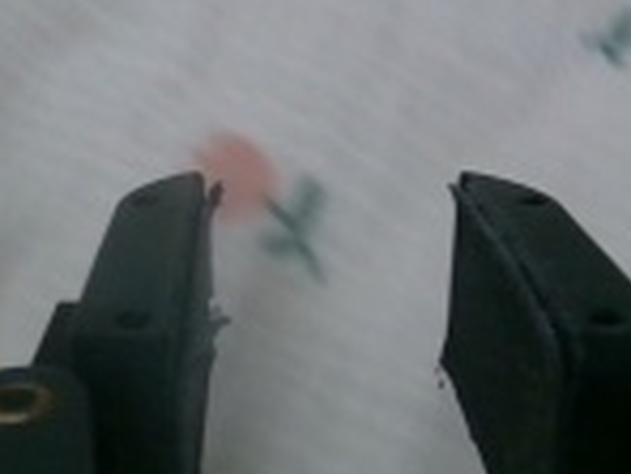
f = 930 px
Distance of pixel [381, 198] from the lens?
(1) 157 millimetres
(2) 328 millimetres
1
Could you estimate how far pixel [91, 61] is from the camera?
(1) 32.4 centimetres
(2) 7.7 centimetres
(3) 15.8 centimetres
3
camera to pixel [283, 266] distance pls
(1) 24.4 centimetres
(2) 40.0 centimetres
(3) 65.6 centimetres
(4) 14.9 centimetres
4
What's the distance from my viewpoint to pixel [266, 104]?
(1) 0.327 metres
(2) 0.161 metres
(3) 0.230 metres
2
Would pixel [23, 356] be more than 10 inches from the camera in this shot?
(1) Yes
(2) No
2
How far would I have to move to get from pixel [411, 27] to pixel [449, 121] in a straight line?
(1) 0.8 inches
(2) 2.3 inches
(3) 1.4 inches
1
